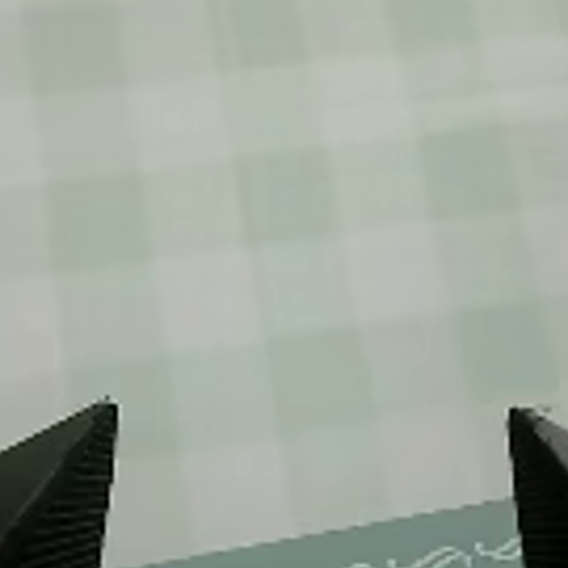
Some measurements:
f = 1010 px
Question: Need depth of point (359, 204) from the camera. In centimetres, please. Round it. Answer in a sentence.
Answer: From the look of it, point (359, 204) is 42 centimeters from the camera.

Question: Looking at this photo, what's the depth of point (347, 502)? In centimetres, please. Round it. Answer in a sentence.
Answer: In this image, the depth of point (347, 502) is roughly 39 centimeters.

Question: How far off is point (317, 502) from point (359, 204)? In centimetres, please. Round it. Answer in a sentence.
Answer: Measured in 3D, the distance from point (359, 204) to point (317, 502) is 12 centimeters.

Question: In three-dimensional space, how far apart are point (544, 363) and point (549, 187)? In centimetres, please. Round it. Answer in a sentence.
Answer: The distance from point (544, 363) to point (549, 187) is 8 centimeters.

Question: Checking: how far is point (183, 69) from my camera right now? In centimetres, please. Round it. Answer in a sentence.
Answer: Relative to the camera, point (183, 69) sits at a depth of 43 centimeters.

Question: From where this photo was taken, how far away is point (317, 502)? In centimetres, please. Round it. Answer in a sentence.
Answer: From the viewpoint of this photo, point (317, 502) is 39 centimeters away.

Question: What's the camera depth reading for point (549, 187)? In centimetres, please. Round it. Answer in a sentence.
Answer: The depth of point (549, 187) is 43 centimeters.

